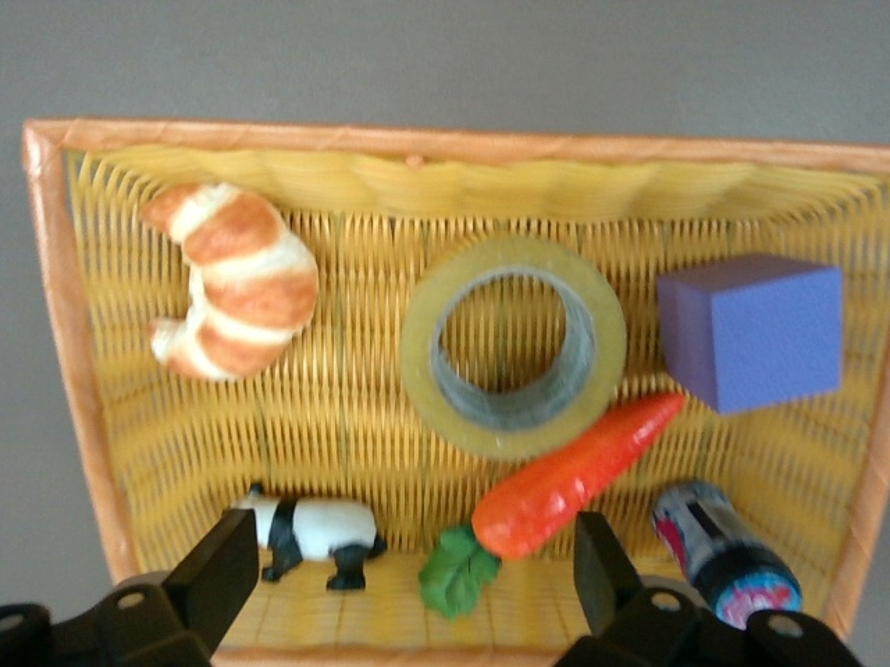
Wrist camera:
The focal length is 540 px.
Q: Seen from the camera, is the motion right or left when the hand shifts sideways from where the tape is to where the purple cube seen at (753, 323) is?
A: right
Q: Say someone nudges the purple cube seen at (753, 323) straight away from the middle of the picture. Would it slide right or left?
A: right
